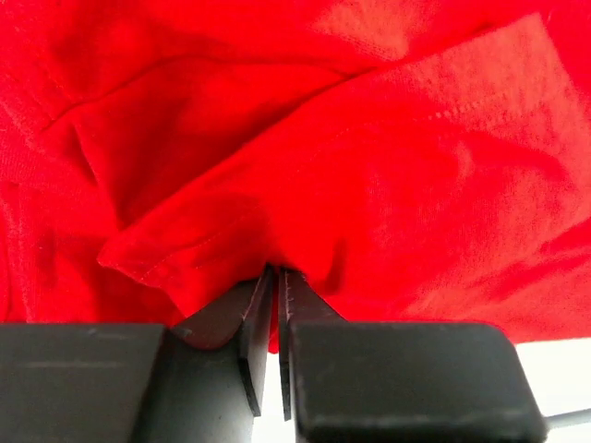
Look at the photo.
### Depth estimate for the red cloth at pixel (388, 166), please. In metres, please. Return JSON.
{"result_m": 0.127}

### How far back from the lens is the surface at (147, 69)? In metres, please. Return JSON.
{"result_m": 0.103}

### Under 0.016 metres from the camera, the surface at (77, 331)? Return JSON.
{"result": false}

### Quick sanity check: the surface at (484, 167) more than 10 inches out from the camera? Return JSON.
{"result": false}

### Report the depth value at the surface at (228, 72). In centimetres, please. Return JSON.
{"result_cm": 10.7}

